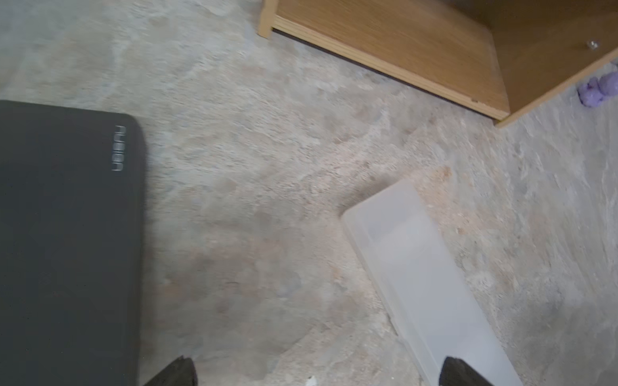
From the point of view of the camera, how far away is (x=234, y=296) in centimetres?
17.2

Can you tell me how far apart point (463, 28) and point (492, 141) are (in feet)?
0.448

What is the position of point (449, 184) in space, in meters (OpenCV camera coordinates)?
(0.148, -0.007, 0.274)

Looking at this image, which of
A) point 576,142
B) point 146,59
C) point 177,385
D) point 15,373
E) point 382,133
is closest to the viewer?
point 177,385

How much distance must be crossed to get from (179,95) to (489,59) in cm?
35.9

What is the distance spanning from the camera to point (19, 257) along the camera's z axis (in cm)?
12.7

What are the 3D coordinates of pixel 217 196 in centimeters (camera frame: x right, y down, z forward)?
(-6.4, 0.3, 19.0)

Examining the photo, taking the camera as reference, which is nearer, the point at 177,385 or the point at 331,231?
the point at 177,385

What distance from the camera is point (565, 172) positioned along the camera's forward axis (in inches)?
14.27

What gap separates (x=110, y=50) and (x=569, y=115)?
600mm

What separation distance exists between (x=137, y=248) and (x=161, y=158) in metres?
0.064

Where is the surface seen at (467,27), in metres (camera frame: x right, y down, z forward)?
(0.200, -0.193, 0.341)

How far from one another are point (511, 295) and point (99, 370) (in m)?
0.330

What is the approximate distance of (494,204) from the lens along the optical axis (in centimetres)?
28.9

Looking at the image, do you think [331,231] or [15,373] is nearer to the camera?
[15,373]

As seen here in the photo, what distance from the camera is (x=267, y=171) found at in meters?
0.209

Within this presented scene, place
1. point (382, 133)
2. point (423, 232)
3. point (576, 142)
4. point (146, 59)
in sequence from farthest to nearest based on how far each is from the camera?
point (576, 142), point (382, 133), point (423, 232), point (146, 59)

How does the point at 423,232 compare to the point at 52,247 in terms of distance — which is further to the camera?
the point at 423,232

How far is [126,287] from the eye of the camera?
13.6 cm

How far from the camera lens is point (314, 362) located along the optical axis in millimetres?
173

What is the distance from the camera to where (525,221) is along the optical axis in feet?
0.981

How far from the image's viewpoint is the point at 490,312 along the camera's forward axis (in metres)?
0.237

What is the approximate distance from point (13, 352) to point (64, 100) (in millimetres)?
137
